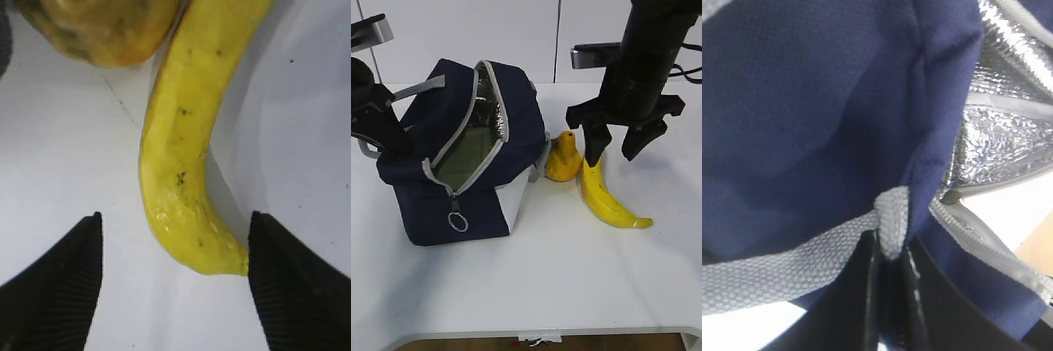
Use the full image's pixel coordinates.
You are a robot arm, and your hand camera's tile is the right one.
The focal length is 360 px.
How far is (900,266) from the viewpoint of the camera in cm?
10.0

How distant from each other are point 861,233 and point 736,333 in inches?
7.27

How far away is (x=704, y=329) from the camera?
0.244 m

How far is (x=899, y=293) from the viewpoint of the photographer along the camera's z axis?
0.330 feet

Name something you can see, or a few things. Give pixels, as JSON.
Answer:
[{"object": "grey webbing handle", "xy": [758, 274]}]

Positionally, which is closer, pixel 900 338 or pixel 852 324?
pixel 852 324

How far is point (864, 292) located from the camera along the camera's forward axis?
0.268 feet

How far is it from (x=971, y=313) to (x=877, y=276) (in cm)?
2.8

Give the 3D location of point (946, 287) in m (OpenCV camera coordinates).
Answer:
(0.016, 0.026, 0.084)

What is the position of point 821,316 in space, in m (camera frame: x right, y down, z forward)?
(-0.011, 0.028, 0.072)

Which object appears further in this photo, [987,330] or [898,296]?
[898,296]

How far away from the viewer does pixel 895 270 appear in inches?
4.09

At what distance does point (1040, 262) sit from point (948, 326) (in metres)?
1.259

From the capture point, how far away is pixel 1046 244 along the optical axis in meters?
1.198

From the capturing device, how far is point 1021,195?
0.341 metres

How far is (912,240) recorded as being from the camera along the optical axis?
0.358ft

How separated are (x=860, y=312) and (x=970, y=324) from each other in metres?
0.021
